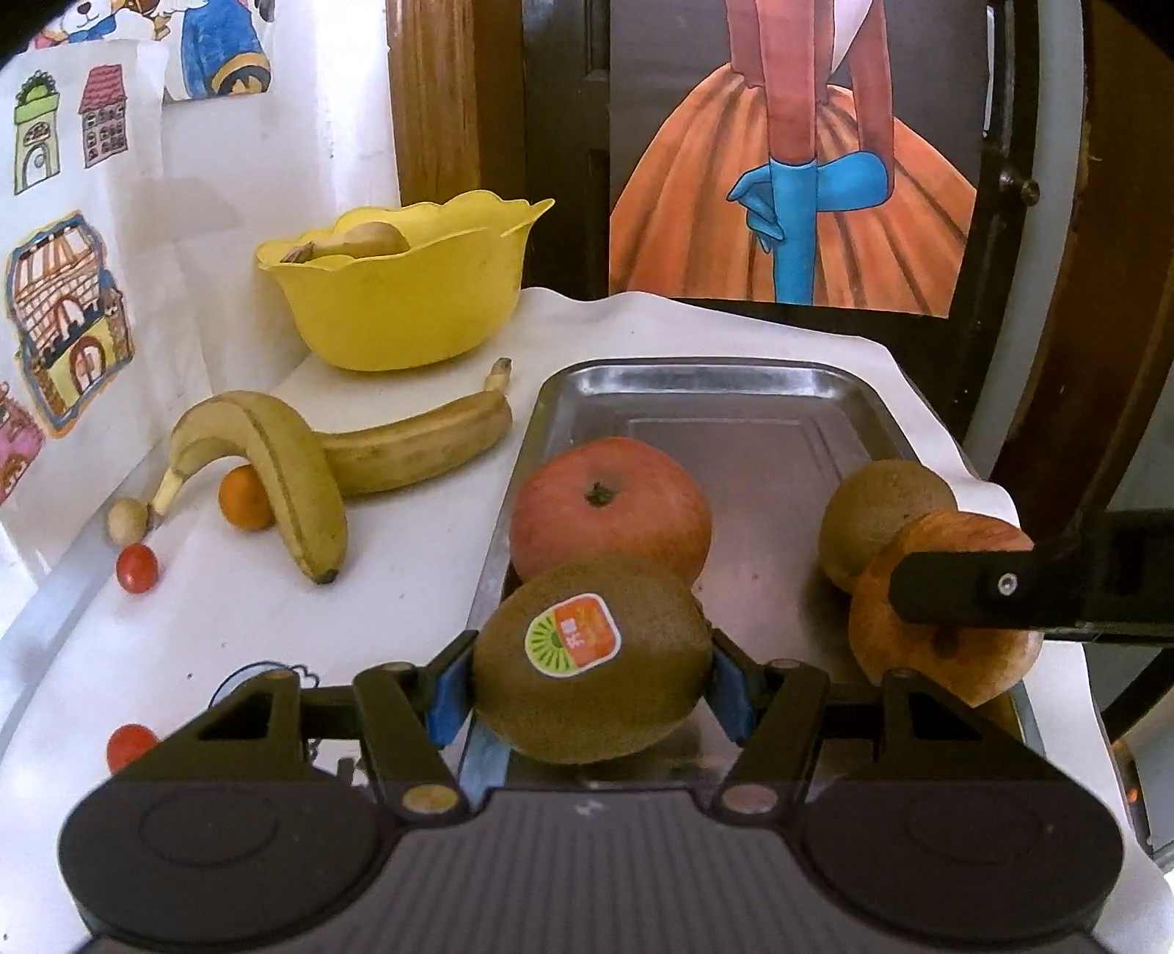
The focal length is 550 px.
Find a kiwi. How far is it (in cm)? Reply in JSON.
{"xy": [569, 690], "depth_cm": 11.2}
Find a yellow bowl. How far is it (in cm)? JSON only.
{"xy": [430, 303], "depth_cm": 30.7}
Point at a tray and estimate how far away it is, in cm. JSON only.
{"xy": [768, 435], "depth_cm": 29.3}
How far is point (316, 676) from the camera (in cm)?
18.0
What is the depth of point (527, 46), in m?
0.48
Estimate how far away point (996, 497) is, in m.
0.24
